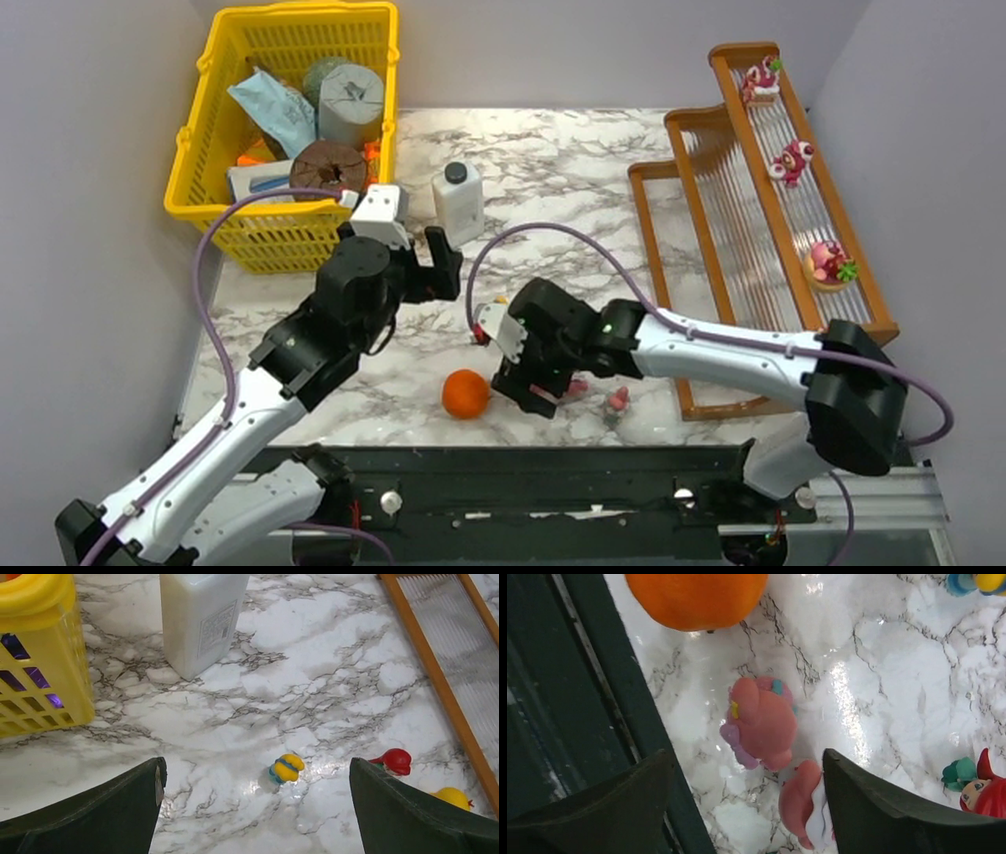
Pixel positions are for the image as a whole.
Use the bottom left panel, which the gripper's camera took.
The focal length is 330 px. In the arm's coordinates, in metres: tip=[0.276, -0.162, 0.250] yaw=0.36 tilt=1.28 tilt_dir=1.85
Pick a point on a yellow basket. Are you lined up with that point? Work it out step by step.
Yellow basket: pixel (42, 670)
Where the gripper would land if lowered straight down: (210, 822)
Gap right in the image ~ -0.131 m
Gap up in the image ~ 0.078 m
Image right, in the arm's axes = (cos(yaw), sin(yaw)) = (cos(0.36), sin(0.36)) = (0.936, 0.352)
Image up, in the arm's axes = (-sin(yaw), cos(yaw)) = (-0.352, 0.936)
Move = gap right * image right + gap up * image up = -0.131 * (0.936, 0.352) + 0.078 * (-0.352, 0.936) = (-0.150, 0.027) m
Target = tip + move = (0.276, -0.162) + (-0.150, 0.027) = (0.126, -0.135) m
Distance to move = sqrt((-0.150)**2 + 0.027**2) = 0.152 m
Lined up (within 0.02 m)? 0.152 >= 0.02, so no
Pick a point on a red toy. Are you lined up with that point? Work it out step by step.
Red toy: pixel (394, 761)
Where the gripper would land if lowered straight down: (210, 822)
Gap right in the image ~ 0.209 m
Gap up in the image ~ 0.070 m
Image right, in the arm's axes = (cos(yaw), sin(yaw)) = (cos(0.36), sin(0.36)) = (0.936, 0.352)
Image up, in the arm's axes = (-sin(yaw), cos(yaw)) = (-0.352, 0.936)
Move = gap right * image right + gap up * image up = 0.209 * (0.936, 0.352) + 0.070 * (-0.352, 0.936) = (0.171, 0.139) m
Target = tip + move = (0.276, -0.162) + (0.171, 0.139) = (0.447, -0.023) m
Distance to move = sqrt(0.171**2 + 0.139**2) = 0.220 m
Lined up (within 0.02 m)? 0.220 >= 0.02, so no
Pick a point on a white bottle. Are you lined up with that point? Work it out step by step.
White bottle: pixel (203, 599)
Where the gripper would land if lowered straight down: (210, 822)
Gap right in the image ~ -0.030 m
Gap up in the image ~ 0.166 m
Image right, in the arm's axes = (cos(yaw), sin(yaw)) = (cos(0.36), sin(0.36)) = (0.936, 0.352)
Image up, in the arm's axes = (-sin(yaw), cos(yaw)) = (-0.352, 0.936)
Move = gap right * image right + gap up * image up = -0.030 * (0.936, 0.352) + 0.166 * (-0.352, 0.936) = (-0.087, 0.145) m
Target = tip + move = (0.276, -0.162) + (-0.087, 0.145) = (0.189, -0.017) m
Distance to move = sqrt((-0.087)**2 + 0.145**2) = 0.169 m
Lined up (within 0.02 m)? 0.169 >= 0.02, so no
